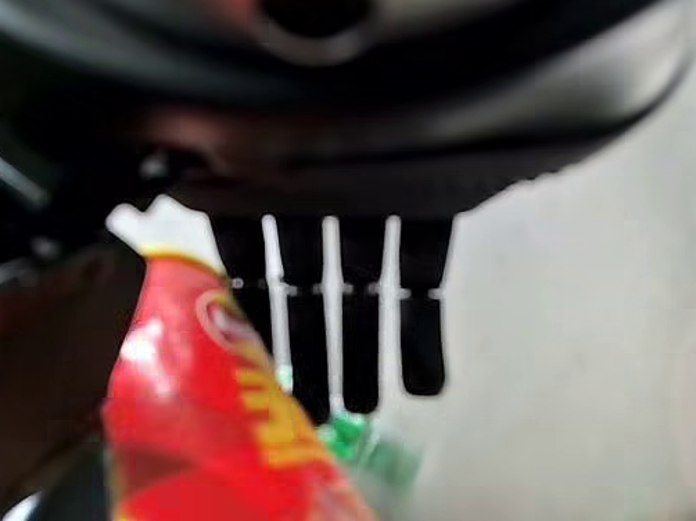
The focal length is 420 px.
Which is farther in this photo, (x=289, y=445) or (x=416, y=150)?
(x=289, y=445)

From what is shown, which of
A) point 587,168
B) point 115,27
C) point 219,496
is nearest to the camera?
point 115,27

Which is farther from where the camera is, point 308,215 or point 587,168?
point 587,168

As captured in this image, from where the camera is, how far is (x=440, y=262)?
0.115 metres

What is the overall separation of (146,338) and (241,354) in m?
0.024

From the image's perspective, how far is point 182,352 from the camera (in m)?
0.101

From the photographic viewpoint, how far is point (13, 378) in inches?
2.55

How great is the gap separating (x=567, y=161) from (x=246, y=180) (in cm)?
5.2

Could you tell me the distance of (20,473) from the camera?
6.9 cm

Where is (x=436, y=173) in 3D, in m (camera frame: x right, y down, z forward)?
(0.014, -0.014, 0.069)

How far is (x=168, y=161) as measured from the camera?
6.2 cm

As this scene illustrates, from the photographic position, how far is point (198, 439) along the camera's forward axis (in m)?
0.087

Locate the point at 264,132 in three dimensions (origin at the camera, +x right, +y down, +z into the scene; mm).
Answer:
(-11, -17, 57)

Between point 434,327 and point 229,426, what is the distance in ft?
0.202

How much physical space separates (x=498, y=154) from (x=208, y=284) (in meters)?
0.086

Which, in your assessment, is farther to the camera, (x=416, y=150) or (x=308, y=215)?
(x=308, y=215)

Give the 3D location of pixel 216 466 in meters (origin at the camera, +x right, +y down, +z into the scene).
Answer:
(-0.028, 0.043, 0.084)

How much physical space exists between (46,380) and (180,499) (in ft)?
0.112

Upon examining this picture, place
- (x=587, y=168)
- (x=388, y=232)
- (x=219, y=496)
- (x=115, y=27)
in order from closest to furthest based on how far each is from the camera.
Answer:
(x=115, y=27)
(x=219, y=496)
(x=388, y=232)
(x=587, y=168)

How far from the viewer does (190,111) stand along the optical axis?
0.055 meters

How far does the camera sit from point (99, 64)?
0.049 m

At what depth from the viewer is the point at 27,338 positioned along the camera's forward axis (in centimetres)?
6.4
